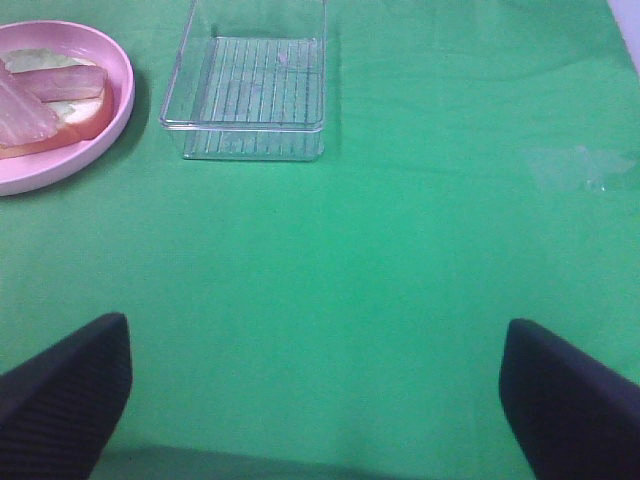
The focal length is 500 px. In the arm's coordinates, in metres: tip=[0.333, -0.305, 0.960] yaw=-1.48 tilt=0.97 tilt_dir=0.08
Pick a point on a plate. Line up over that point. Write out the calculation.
Plate: pixel (27, 172)
Where the gripper would land: (302, 479)
Offset right in the picture: about -0.228 m
Offset up in the picture: about 0.228 m
Picture right, in the arm's axes = (cos(yaw), sin(yaw)) = (cos(-1.48), sin(-1.48)) = (0.091, -0.996)
Picture up, in the arm's axes = (-sin(yaw), cos(yaw)) = (0.996, 0.091)
Move = offset right * picture right + offset up * picture up = -0.228 * (0.091, -0.996) + 0.228 * (0.996, 0.091) = (0.206, 0.248) m
Goal = tip + move = (0.333, -0.305) + (0.206, 0.248) = (0.539, -0.057) m
Length of the move = sqrt(0.206^2 + 0.248^2) = 0.322 m
Lined up before moving (within 0.02 m)? 0.322 >= 0.02, so no
